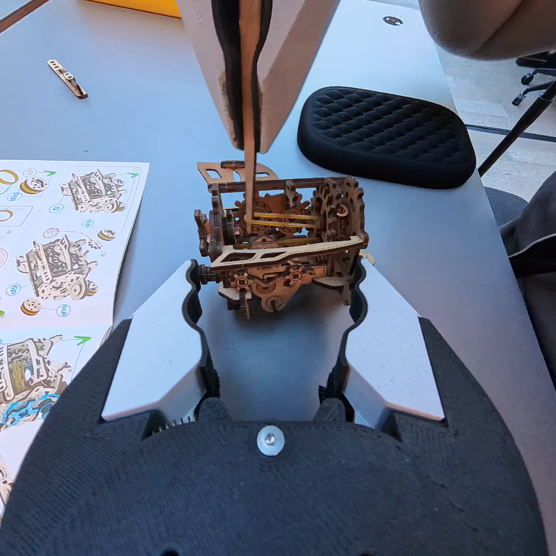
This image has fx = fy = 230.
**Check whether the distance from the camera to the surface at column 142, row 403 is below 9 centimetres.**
Yes.

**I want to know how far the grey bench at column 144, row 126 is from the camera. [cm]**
About 23.8 centimetres from the camera.

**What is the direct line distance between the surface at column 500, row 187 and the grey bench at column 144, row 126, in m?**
Estimated: 1.851 metres.

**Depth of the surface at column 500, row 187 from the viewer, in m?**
It's roughly 1.355 metres from the lens.

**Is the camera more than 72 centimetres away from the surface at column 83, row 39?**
No.

